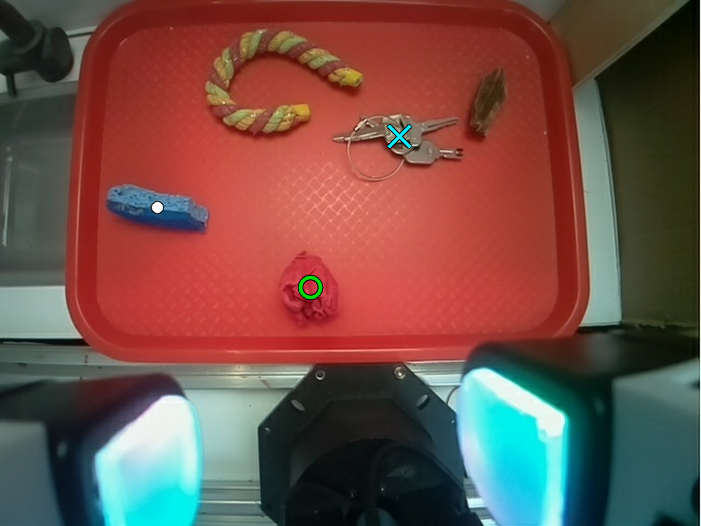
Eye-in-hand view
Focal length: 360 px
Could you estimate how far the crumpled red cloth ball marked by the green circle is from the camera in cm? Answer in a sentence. The camera sees the crumpled red cloth ball marked by the green circle at a depth of 24 cm.
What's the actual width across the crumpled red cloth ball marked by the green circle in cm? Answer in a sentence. The crumpled red cloth ball marked by the green circle has a width of 4 cm.
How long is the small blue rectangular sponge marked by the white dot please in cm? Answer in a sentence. The longest side of the small blue rectangular sponge marked by the white dot is approximately 7 cm.
